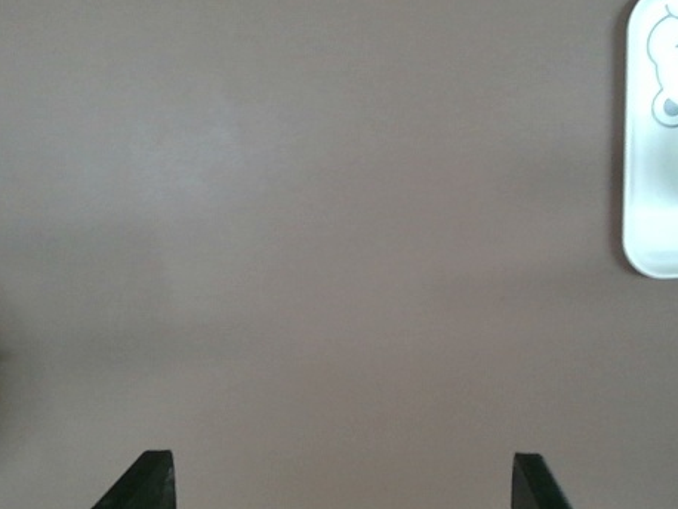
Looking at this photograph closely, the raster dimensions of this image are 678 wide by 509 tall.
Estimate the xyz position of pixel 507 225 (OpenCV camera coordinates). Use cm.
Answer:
(13.6, -2.3, 45.7)

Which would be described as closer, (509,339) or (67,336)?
(509,339)

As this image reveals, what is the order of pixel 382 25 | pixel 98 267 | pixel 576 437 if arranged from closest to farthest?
pixel 382 25 → pixel 576 437 → pixel 98 267

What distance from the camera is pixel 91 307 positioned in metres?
0.518

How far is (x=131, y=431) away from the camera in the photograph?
0.534m

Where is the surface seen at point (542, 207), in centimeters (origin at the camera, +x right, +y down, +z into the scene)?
(16.3, -3.7, 45.0)

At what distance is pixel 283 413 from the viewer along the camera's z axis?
51.0 cm

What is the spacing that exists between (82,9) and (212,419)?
359 mm

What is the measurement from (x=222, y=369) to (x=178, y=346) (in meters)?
0.044

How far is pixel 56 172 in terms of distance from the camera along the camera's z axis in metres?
0.502

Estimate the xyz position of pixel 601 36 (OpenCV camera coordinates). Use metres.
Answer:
(0.199, -0.166, 0.424)

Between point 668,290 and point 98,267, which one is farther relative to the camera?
point 98,267

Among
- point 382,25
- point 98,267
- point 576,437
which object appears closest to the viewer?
point 382,25

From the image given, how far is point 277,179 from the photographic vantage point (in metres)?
0.476

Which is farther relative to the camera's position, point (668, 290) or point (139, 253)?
point (139, 253)

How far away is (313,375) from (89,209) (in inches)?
9.35

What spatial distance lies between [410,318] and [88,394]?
0.991 ft

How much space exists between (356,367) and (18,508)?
36.2 centimetres

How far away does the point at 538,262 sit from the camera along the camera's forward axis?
45.8cm

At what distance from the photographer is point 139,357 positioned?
1.706 feet

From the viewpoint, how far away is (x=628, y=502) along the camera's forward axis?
480mm

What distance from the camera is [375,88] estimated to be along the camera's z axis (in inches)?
17.85

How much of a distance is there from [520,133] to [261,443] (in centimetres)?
34.7
